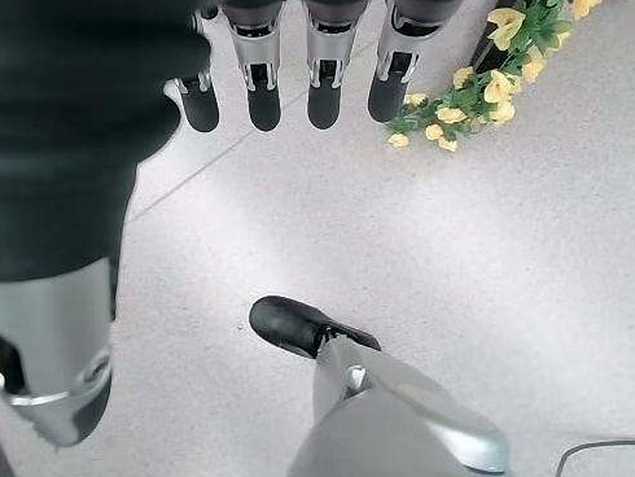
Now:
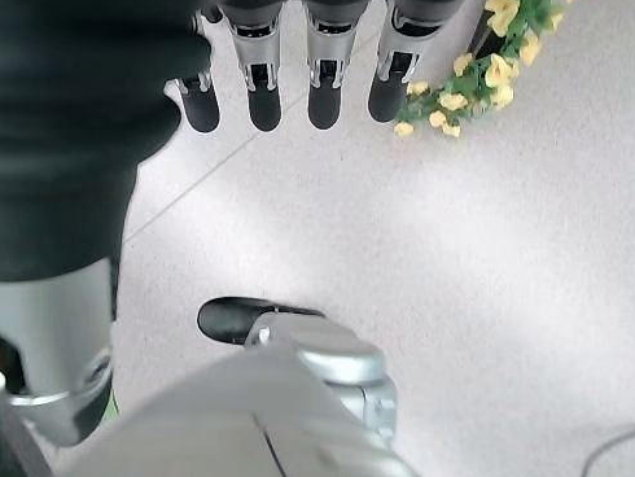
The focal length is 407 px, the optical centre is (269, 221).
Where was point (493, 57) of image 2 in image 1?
[493, 73]
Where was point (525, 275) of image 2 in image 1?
[517, 299]
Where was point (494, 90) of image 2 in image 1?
[493, 106]
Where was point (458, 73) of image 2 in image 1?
[457, 86]
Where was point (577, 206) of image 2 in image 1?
[574, 231]
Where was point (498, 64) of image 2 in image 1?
[498, 80]
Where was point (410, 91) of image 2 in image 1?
[407, 101]
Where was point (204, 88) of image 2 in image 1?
on the gripper
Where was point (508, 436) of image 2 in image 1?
hidden
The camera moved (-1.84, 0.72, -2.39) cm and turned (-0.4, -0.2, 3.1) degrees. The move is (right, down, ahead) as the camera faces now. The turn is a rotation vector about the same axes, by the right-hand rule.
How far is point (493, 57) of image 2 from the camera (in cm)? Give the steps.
In image 1: (493, 73)
Lens distortion: small
With the camera's turn undone = (493, 73) rotated by (0.4, 0.2, -3.1) degrees = (487, 57)
Disparity in x = 487 - 493 = -6 px, too small to triangulate
Depth: about 45.4 cm
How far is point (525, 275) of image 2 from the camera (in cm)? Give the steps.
In image 1: (517, 299)
Lens distortion: small
With the camera's turn undone = (517, 299) rotated by (0.4, 0.2, -3.1) degrees = (522, 283)
Disparity in y = 283 - 275 = 8 px, too small to triangulate
Depth: about 58.3 cm
